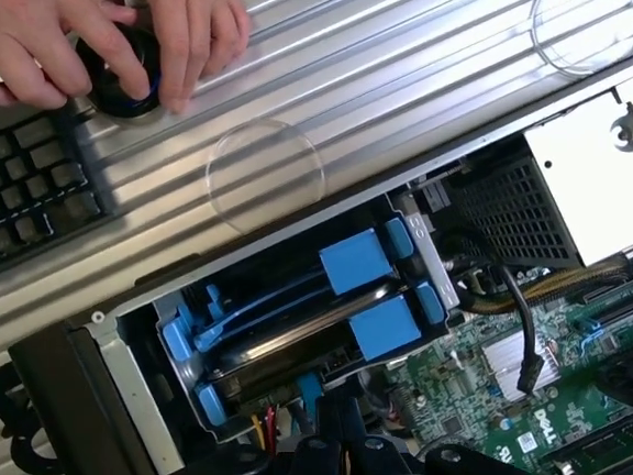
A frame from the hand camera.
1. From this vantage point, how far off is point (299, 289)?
Around 211 mm.
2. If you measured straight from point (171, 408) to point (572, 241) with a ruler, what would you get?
About 182 mm apart.
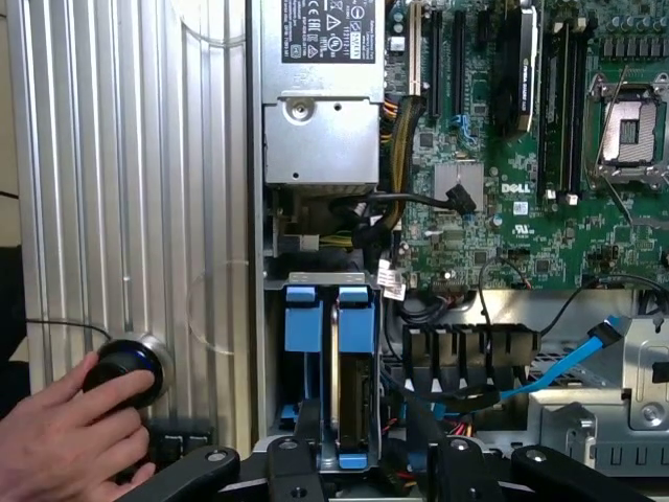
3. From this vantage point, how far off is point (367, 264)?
Around 370 mm.
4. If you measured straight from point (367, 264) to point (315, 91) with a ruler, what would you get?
About 181 mm apart.
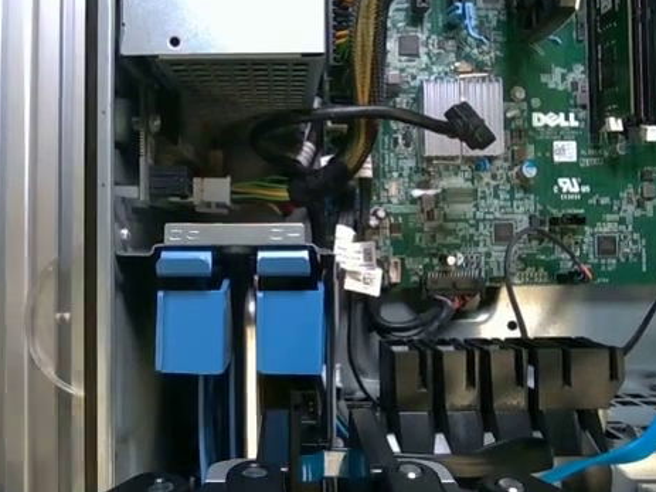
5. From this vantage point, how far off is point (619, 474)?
Around 246 mm.
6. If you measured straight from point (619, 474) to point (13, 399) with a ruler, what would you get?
About 321 mm apart.
